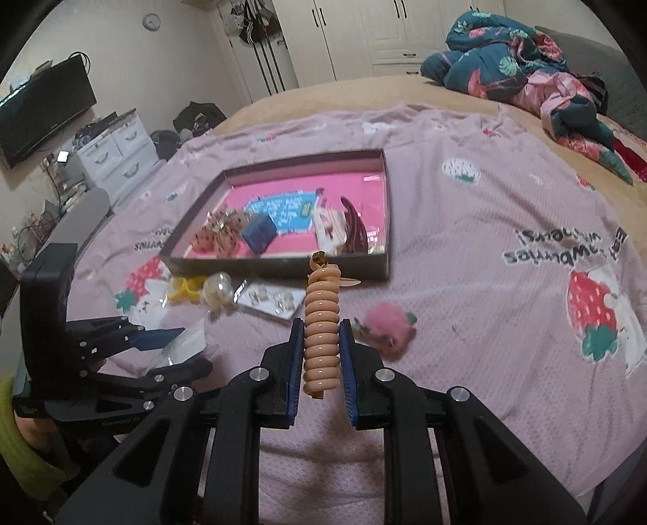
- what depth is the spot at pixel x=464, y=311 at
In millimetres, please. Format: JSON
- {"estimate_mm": 186}
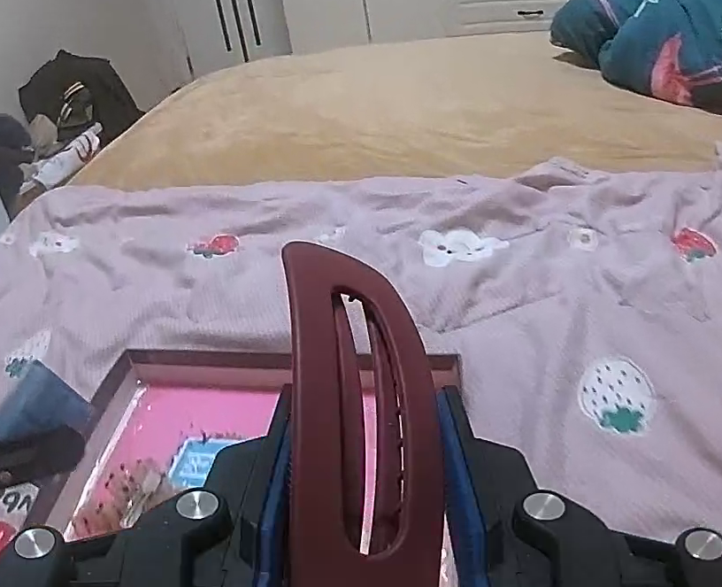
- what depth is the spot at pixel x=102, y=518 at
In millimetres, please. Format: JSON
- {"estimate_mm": 333}
